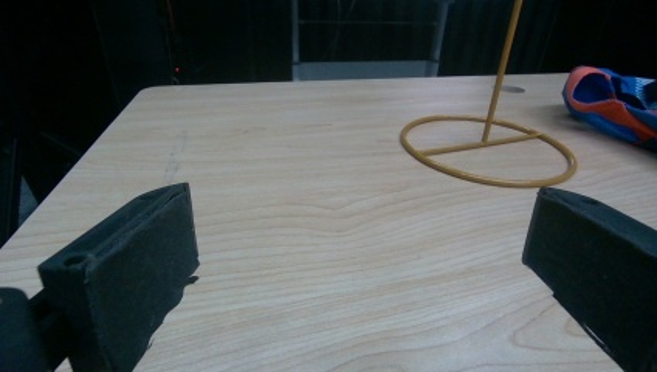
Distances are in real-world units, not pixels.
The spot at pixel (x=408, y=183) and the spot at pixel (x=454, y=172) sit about 4.4 cm from each other.
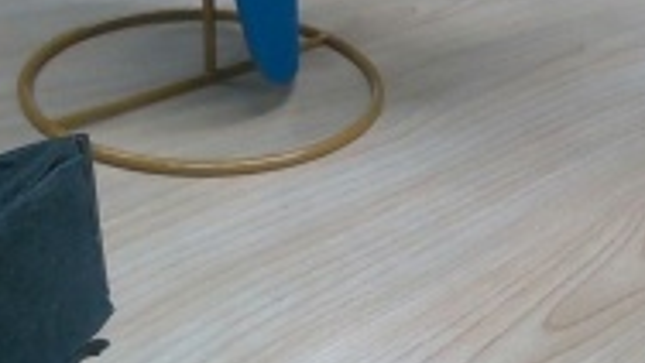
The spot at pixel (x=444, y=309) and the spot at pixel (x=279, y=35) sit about 12.7 cm from each other.
